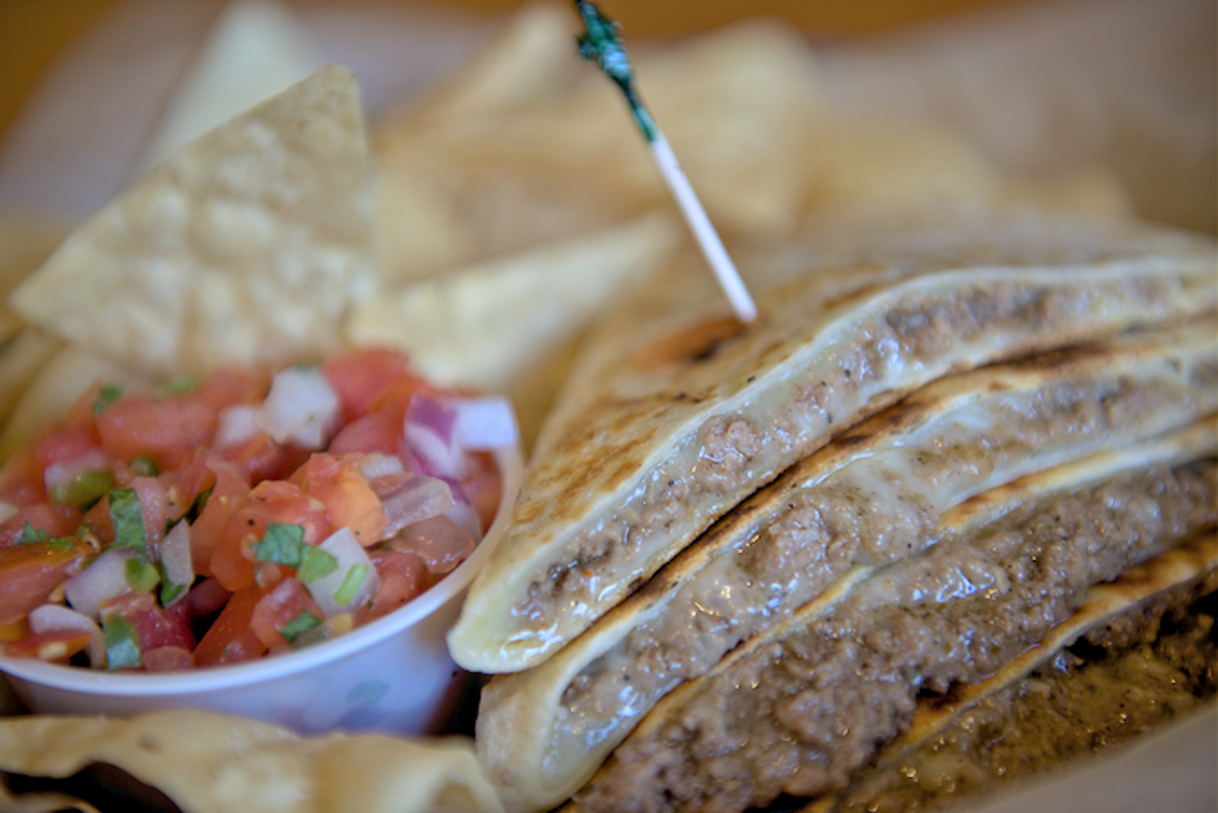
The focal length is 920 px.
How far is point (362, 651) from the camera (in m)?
0.105
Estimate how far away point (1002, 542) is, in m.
0.114
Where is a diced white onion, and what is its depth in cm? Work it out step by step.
Position in the image: (337, 579)
Edge pixels: (335, 615), (349, 528)
Size in pixels = √((349 − 335)² + (615 − 528)²) = 88 px
Physical size ≈ 1.0 cm
Distance = focal length × physical size / size in pixels = 920 × 1.0 / 88 = 10.5 cm
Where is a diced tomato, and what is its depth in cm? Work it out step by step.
Position in the image: (156, 427)
Edge pixels: (98, 429), (214, 427)
Size in pixels = √((214 − 98)² + (429 − 427)²) = 116 px
Physical size ≈ 1.5 cm
Distance = focal length × physical size / size in pixels = 920 × 1.5 / 116 = 11.9 cm
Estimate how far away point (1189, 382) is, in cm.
12.6
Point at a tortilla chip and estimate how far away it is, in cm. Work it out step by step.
Position in the image: (226, 242)
Edge pixels: (71, 340), (364, 156)
Size in pixels = √((364 − 71)² + (340 − 156)²) = 346 px
Physical size ≈ 5.5 cm
Distance = focal length × physical size / size in pixels = 920 × 5.5 / 346 = 14.6 cm
